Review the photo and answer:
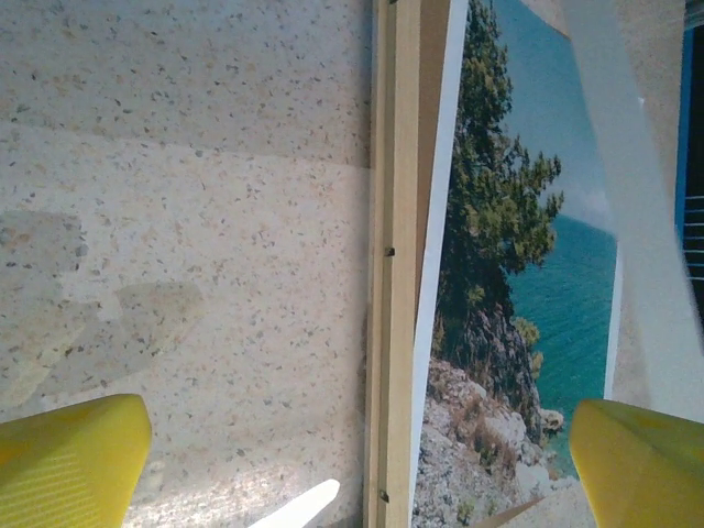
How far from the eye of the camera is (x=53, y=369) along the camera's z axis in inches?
6.37

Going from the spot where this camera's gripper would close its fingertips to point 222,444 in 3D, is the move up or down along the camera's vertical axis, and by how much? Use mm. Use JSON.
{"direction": "down", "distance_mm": 52}

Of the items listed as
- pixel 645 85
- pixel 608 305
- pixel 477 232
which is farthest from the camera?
pixel 645 85

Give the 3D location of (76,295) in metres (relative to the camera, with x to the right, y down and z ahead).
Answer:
(-0.107, 0.012, 0.165)

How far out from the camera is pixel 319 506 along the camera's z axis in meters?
0.236

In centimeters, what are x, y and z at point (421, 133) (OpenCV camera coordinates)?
(4.4, -8.2, 27.0)

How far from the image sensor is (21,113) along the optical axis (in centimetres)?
15.3

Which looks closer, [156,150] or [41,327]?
[41,327]

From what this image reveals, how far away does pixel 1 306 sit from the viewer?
152 millimetres

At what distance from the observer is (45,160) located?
158 millimetres

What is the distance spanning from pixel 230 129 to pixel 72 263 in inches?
3.47

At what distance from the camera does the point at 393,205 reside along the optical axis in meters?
0.228

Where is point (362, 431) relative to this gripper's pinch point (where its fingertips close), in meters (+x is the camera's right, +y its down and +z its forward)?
(0.005, 0.065, 0.160)

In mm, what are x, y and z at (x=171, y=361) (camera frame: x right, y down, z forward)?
(-79, 43, 187)

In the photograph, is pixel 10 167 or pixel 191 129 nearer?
pixel 10 167

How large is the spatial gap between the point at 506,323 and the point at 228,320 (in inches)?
8.70

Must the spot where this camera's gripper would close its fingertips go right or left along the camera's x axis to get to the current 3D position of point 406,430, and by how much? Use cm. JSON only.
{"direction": "right", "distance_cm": 3.0}

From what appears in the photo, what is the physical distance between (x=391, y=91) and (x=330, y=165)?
5.3 centimetres

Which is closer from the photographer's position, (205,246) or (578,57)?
(205,246)

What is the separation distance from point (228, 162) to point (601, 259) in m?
0.381

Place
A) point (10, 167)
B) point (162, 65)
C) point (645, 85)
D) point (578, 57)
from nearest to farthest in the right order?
1. point (10, 167)
2. point (162, 65)
3. point (578, 57)
4. point (645, 85)

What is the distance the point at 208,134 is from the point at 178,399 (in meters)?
0.120

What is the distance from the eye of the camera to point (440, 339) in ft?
0.942

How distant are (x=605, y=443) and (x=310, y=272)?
16.5 centimetres

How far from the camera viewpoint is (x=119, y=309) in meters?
0.174

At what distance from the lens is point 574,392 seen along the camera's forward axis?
40.1cm

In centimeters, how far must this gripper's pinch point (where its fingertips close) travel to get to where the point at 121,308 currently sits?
12.7
